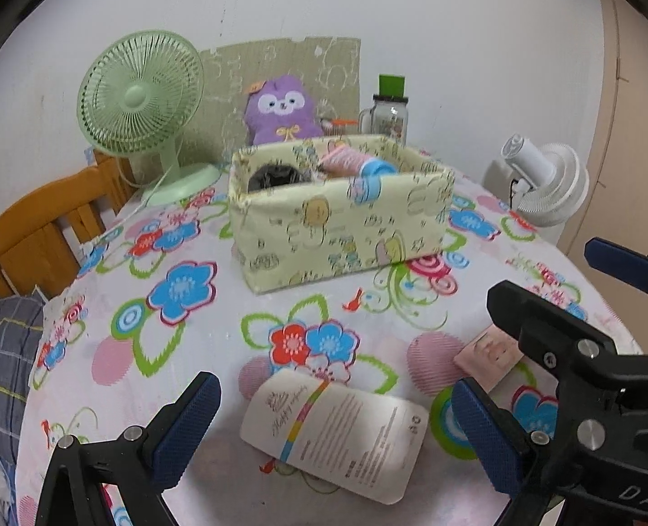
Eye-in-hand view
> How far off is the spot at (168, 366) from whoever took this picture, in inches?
8
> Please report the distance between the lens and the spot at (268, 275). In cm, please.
24
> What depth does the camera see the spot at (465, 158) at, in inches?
29
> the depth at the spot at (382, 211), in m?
0.22
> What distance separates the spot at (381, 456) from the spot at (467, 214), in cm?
35
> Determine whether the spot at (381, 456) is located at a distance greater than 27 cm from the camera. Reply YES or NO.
NO
